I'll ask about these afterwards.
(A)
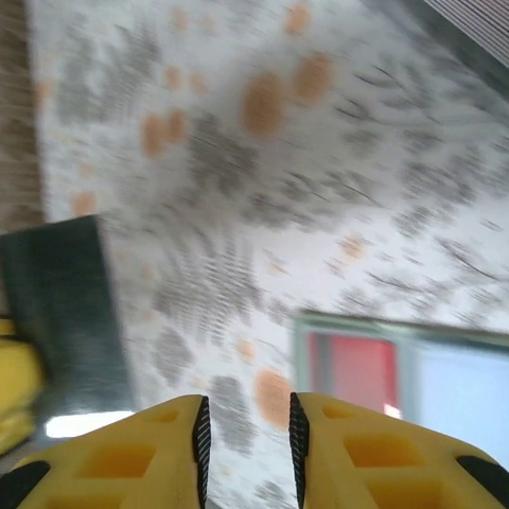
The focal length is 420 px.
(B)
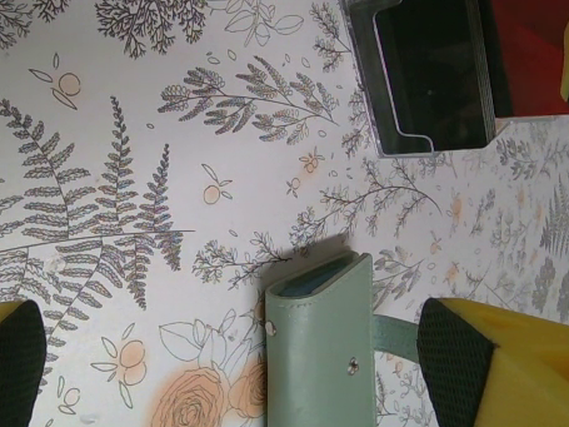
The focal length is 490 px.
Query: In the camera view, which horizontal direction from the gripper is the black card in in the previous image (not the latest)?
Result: left
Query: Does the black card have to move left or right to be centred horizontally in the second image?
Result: left
